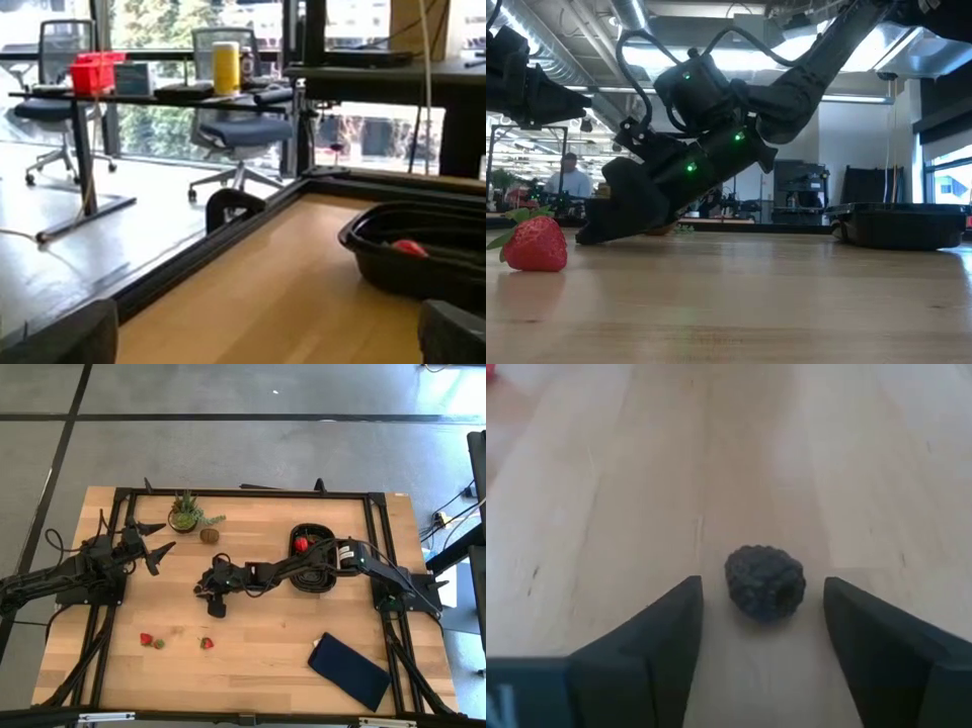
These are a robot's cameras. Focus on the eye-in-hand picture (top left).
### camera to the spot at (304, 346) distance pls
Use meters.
Approximately 0.426 m.

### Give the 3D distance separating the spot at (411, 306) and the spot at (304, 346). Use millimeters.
Approximately 121 mm.

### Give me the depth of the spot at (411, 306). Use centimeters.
Approximately 48.6 cm.

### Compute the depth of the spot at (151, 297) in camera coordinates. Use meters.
Approximately 0.498 m.

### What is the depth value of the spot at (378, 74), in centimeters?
Approximately 108.4 cm.

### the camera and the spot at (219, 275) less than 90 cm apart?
Yes.

